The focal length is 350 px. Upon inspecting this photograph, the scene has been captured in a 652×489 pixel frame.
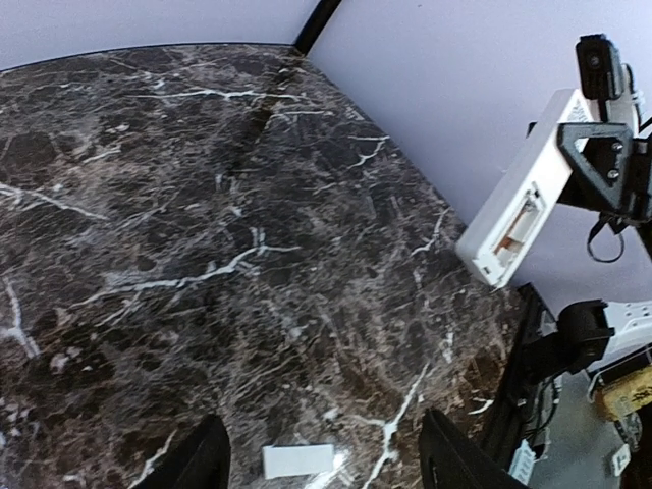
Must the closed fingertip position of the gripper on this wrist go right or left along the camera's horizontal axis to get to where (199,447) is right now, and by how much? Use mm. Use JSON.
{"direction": "left", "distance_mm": 30}

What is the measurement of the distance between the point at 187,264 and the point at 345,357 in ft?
0.557

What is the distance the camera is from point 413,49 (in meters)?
0.599

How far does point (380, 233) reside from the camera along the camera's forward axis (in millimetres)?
453

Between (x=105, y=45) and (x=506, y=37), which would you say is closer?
(x=105, y=45)

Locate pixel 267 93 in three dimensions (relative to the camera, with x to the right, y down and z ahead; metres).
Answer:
(-0.078, -0.238, 0.508)

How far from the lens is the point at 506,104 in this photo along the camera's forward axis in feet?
1.759

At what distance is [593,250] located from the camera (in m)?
0.527

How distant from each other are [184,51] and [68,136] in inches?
10.49

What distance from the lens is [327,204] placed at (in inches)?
16.94

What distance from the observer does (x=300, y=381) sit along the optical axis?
28.7cm

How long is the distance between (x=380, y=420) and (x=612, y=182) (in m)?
0.282

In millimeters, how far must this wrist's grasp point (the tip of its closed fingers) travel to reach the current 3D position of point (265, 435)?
185

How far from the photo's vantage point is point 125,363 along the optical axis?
0.222 meters

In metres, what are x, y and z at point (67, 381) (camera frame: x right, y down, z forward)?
(-0.176, 0.096, 0.190)

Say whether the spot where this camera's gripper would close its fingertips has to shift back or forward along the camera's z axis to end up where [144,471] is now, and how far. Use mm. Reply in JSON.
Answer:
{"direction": "forward", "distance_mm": 94}

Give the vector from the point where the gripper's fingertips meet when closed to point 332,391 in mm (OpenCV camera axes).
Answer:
(11, 77, 204)

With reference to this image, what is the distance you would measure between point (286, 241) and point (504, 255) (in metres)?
0.230

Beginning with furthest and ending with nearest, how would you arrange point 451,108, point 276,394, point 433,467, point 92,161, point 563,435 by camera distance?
1. point 451,108
2. point 563,435
3. point 92,161
4. point 276,394
5. point 433,467

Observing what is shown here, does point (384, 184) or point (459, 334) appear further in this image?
point (384, 184)

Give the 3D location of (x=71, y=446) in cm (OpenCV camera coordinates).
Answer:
(-16.6, 13.6, 16.8)

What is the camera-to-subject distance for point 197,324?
26.9 centimetres

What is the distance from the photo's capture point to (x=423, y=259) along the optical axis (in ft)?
1.550

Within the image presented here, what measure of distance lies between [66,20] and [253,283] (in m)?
0.433

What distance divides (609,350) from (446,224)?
0.334 m

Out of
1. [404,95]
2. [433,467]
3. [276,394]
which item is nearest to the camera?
[433,467]

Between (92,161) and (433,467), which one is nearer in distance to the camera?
(433,467)
